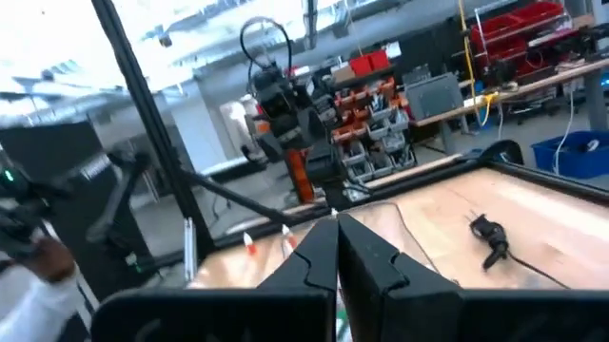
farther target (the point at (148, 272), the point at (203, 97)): point at (203, 97)
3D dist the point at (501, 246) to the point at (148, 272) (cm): 78.7
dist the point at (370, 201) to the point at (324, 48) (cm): 390.1
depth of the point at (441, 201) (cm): 61.9
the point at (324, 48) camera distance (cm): 421.2
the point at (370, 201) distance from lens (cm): 74.6
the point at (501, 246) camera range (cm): 39.1
